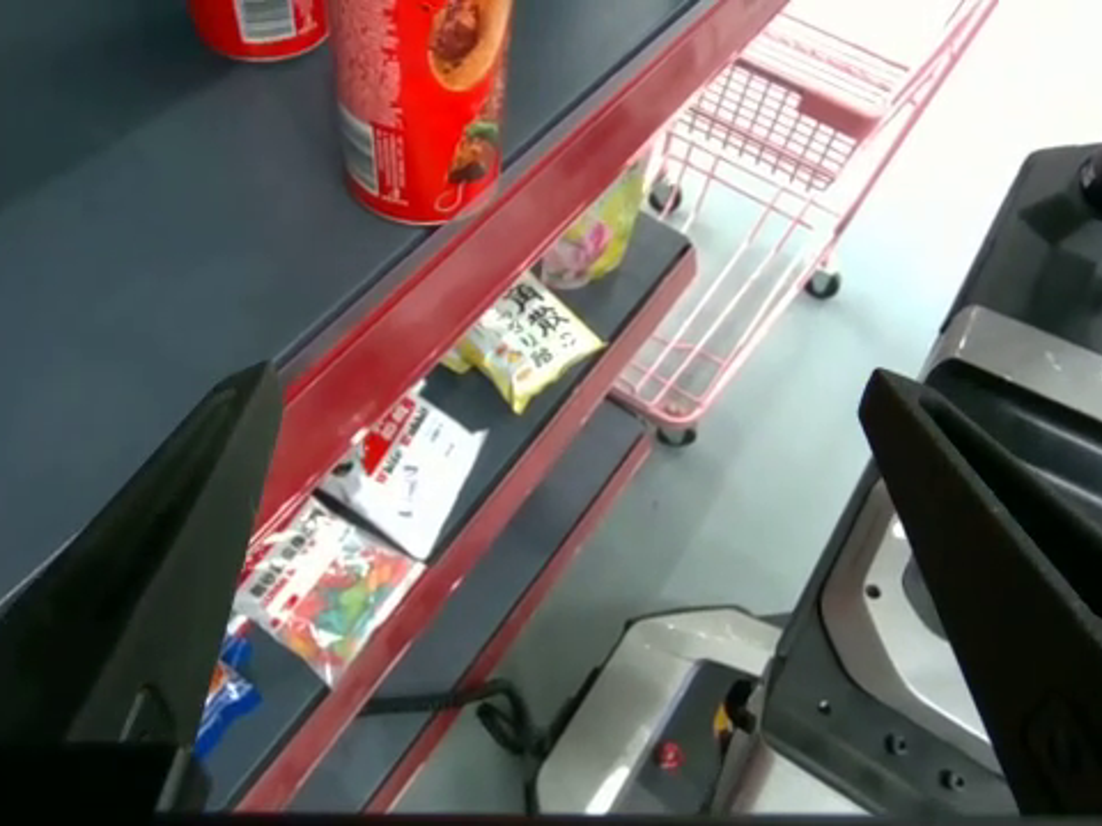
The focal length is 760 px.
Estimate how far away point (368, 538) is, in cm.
65.7
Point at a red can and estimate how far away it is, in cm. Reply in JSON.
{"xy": [416, 47], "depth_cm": 25.4}
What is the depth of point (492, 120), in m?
0.296
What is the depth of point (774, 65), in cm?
75.1
